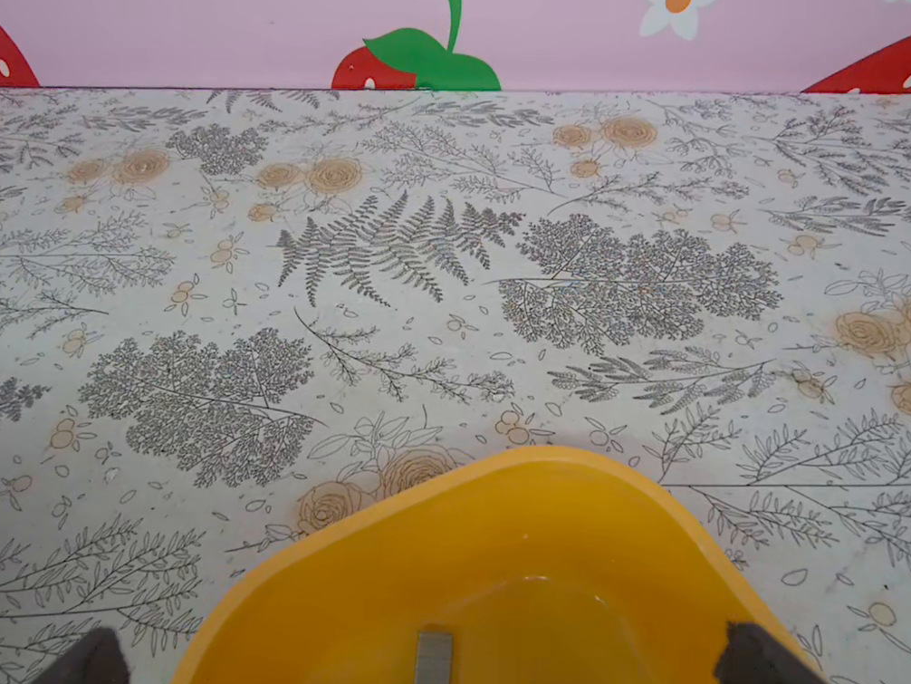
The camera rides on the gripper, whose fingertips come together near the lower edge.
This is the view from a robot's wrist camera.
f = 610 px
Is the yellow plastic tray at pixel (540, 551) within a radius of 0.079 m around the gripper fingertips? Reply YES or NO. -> NO.
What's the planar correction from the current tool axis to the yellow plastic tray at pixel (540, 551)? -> Right: 0.045 m and down: 0.089 m.
